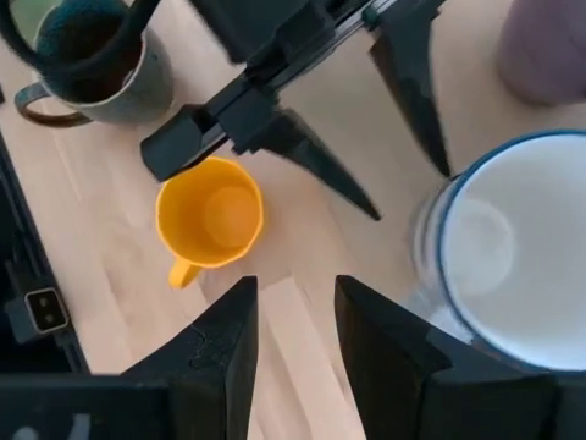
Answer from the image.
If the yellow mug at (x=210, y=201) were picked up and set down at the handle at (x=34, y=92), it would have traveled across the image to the left.
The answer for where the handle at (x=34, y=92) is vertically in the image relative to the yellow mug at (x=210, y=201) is up.
